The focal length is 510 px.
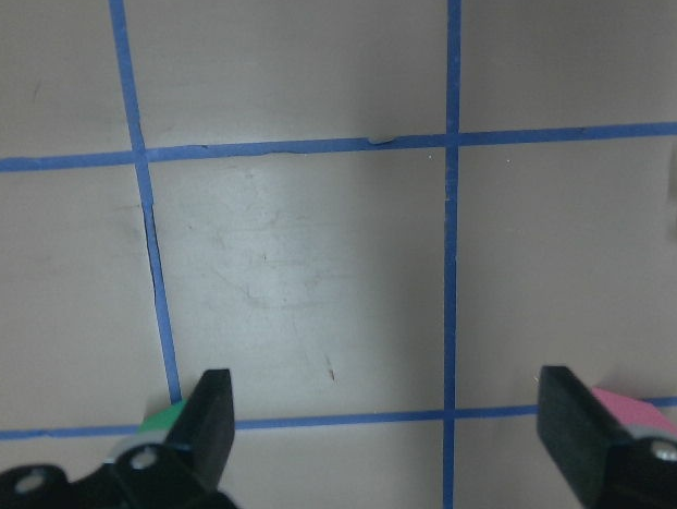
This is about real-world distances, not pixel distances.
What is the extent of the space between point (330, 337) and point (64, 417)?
24.8 cm

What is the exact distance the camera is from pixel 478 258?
41.3 centimetres

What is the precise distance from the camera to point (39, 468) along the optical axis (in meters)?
0.10

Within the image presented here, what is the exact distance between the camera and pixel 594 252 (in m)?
0.41

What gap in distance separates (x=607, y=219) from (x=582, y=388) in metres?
0.32

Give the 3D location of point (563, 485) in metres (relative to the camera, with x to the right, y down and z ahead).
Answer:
(0.212, 0.218, 0.475)

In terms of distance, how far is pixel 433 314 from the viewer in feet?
1.40

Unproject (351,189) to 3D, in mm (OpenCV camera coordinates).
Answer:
(10, -51, 398)

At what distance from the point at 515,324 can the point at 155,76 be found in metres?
0.35

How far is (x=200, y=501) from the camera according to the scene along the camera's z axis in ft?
0.26

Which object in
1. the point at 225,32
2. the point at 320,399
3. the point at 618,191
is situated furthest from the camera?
the point at 320,399

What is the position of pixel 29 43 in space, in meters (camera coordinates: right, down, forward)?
(-0.222, -0.152, 0.368)

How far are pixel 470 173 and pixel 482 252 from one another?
65 millimetres

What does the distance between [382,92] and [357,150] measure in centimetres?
4.7

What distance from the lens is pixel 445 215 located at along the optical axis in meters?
0.40

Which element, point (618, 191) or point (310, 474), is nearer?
point (618, 191)

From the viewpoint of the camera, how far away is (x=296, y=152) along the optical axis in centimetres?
39.0

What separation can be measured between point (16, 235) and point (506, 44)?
40.4 cm

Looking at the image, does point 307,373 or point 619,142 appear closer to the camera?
point 619,142

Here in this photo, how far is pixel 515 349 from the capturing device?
17.16 inches

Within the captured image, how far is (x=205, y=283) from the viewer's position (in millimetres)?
419

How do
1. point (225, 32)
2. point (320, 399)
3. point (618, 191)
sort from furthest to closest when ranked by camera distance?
point (320, 399) > point (618, 191) > point (225, 32)
